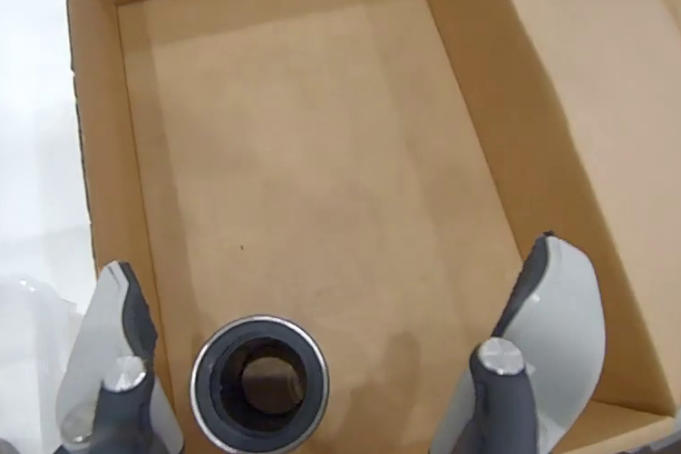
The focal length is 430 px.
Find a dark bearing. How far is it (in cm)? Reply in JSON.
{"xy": [261, 375], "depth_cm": 21.6}
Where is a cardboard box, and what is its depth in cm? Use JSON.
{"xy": [346, 79], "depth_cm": 26.4}
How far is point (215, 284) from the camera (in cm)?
23.3
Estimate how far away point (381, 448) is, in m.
0.213
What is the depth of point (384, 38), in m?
0.271
